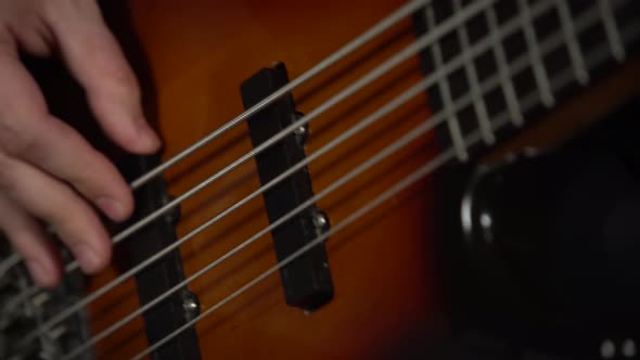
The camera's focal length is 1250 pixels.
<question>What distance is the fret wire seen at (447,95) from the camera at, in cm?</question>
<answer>51.7 cm</answer>
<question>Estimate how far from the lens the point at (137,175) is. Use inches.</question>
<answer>20.4 in</answer>
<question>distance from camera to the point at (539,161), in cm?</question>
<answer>52.0 cm</answer>
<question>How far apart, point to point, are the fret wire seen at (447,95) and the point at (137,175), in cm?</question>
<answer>13.3 cm</answer>
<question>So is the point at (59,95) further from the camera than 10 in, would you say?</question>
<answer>Yep</answer>
